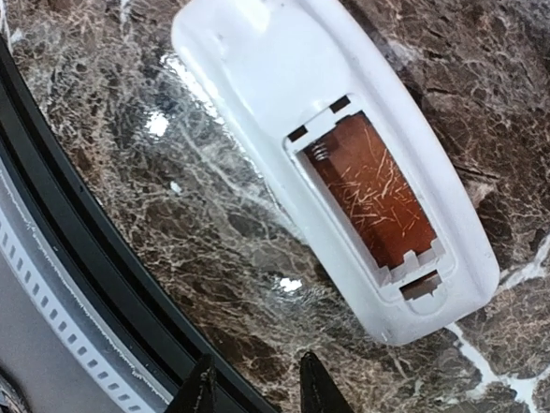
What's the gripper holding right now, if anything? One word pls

Nothing

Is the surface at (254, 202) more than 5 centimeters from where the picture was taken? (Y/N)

Y

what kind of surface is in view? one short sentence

It's a shiny brown marble-patterned surface with pale veins.

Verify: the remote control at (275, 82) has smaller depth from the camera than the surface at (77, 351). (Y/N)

Y

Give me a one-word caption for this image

Remote

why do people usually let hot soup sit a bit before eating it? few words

To avoid burning their mouth

